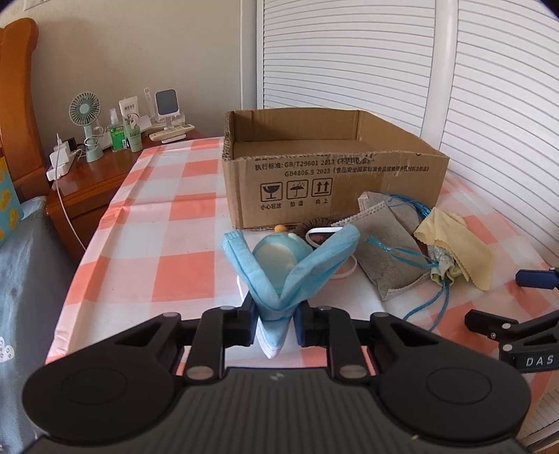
Tell me the distance from the viewpoint to the checked tablecloth at pixel <157, 227>. No need to be exact. Write numbers in words.
Answer:
twenty-six centimetres
From the surface at <230, 340>, how far is the surface at <359, 172>? No need to be exact. Write numbers in words.
Answer:
twenty centimetres
How far apart are the small green fan at pixel <85, 116> and the folded blue face mask at pixel <289, 275> in real space, point to point? No need to be exact. Write numbers in words.
Answer:
seventy-six centimetres
is the folded blue face mask at pixel <289, 275> closer than 30 centimetres to the camera
(yes/no)
Answer:
yes
Please tell me whether the surface at <359, 172> or the surface at <142, 159> is farther from the camera.
Answer:
the surface at <142, 159>
What's the depth of the surface at <230, 340> in this frame? No need to be exact. Write numbers in words.
Answer:
nine centimetres
Could you estimate how far the small green fan at pixel <85, 116> is from the camera? No need to be exact. Write numbers in words.
Answer:
fifty-three centimetres
Who's farther from the camera here, the surface at <289, 293> or the surface at <135, 119>?
Answer:
the surface at <135, 119>
